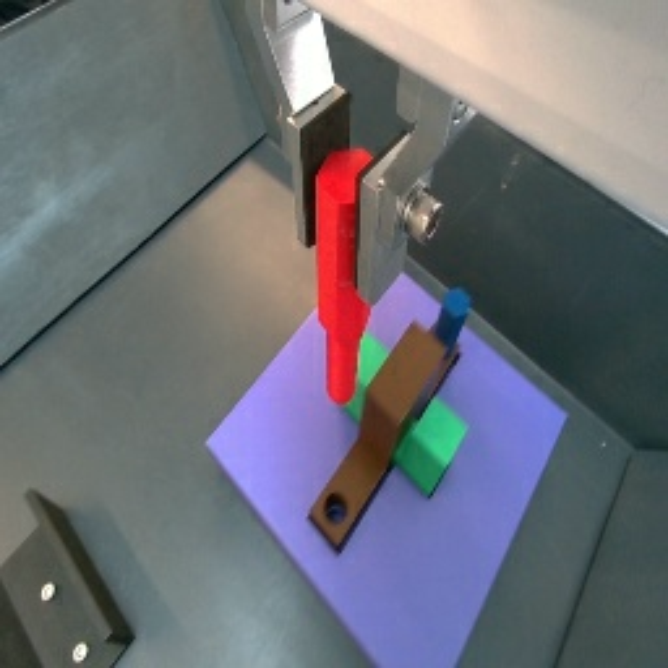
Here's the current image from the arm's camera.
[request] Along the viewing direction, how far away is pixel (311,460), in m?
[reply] Around 0.35m.
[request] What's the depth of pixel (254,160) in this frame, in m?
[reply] Approximately 0.57m.
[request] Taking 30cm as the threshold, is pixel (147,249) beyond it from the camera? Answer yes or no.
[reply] yes
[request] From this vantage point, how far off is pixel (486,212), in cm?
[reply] About 42cm from the camera.
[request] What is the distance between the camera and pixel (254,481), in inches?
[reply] About 13in from the camera.
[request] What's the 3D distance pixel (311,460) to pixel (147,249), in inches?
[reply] Close to 12in.
